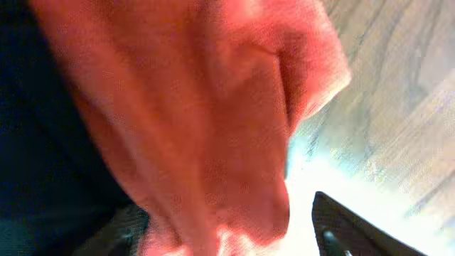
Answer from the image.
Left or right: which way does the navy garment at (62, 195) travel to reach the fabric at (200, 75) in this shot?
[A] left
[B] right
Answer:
B
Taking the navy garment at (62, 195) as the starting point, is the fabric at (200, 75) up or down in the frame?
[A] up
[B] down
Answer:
A
